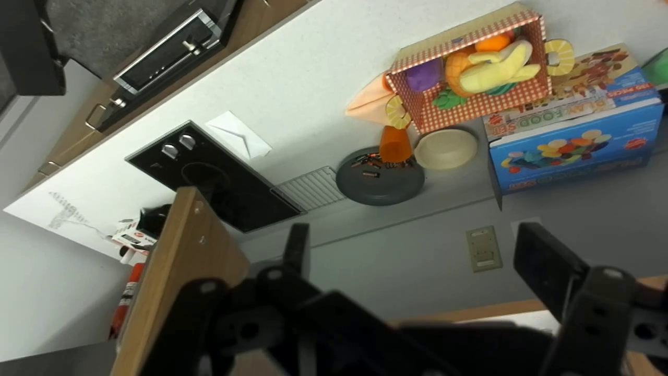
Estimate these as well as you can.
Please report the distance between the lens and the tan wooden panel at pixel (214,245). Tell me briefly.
Around 0.39 metres.

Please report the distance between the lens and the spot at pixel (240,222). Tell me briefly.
Around 1.38 metres.

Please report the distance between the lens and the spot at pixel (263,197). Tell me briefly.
Around 1.25 metres.

